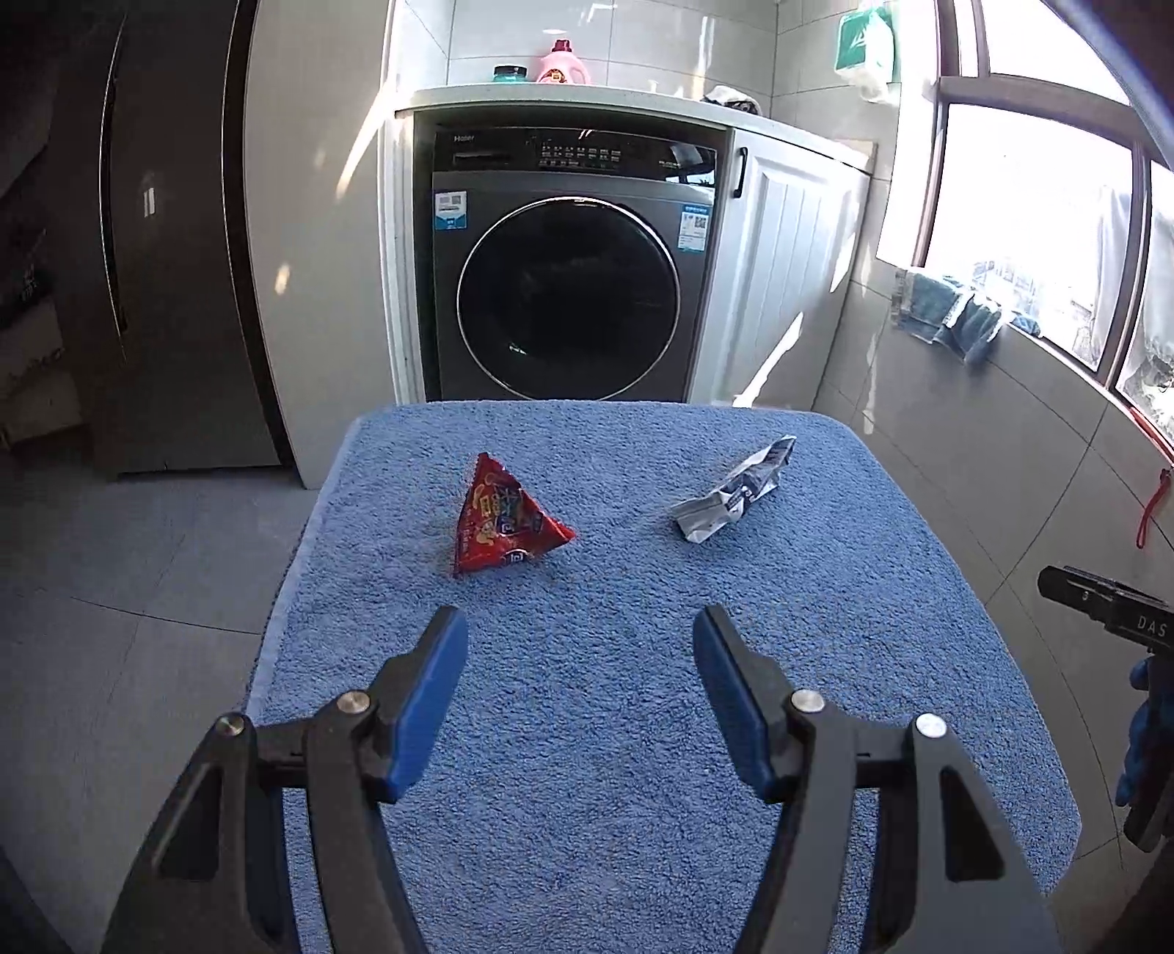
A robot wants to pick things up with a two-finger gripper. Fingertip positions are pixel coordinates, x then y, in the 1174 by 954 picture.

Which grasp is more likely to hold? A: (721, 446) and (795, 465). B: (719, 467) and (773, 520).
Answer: B

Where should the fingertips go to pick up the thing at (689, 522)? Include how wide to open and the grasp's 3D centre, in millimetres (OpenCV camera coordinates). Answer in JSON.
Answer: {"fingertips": [[721, 472], [771, 515]], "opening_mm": 60, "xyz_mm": [134, -2, 351]}

